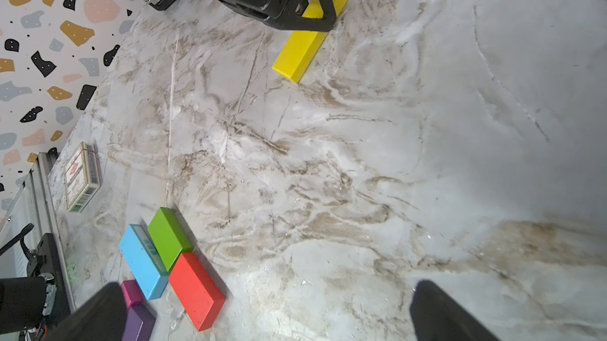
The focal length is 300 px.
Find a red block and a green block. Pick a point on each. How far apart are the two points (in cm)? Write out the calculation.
Red block: pixel (201, 298), depth ≈ 26.2 cm
Green block: pixel (169, 237), depth ≈ 30.7 cm
Offset in the image plane ≈ 5.6 cm
Depth offset = 30.7 − 26.2 = 4.5 cm
Straight-line distance = √(offset in the image plane² + depth offset²) = √(5.6² + 4.5²) = 7.2 cm
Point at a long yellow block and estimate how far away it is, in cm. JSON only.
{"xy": [298, 52], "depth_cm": 27.9}
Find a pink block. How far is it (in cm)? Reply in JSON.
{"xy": [134, 298], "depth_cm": 32.0}
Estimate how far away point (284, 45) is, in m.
0.311
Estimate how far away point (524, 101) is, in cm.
18.2
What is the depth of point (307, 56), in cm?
27.8
